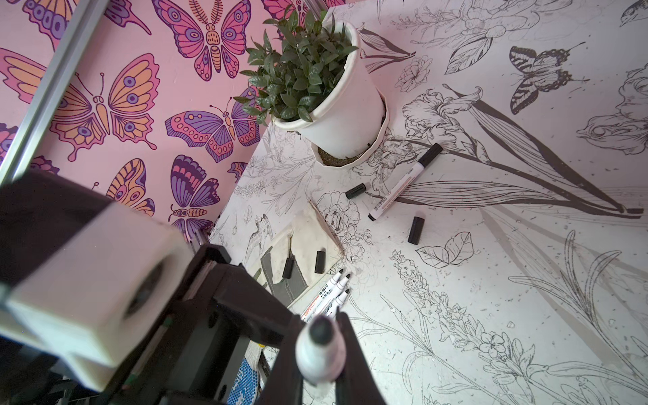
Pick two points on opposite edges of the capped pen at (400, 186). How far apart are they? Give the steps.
True size ~ 13.8 cm
Edges: (371, 219), (439, 145)
Size in pixels = sqrt((439 - 371)**2 + (219 - 145)**2) = 100 px
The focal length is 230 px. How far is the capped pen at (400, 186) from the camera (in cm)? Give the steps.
Depth = focal length * true size / size in pixels = 230 * 13.8 / 100 = 31.7 cm
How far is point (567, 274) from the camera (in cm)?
21.7
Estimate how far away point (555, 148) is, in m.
0.25
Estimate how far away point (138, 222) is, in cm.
6.7
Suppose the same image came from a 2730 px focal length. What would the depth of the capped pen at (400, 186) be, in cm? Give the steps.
Depth = focal length * true size / size in pixels = 2730 * 13.8 / 100 = 376.7 cm
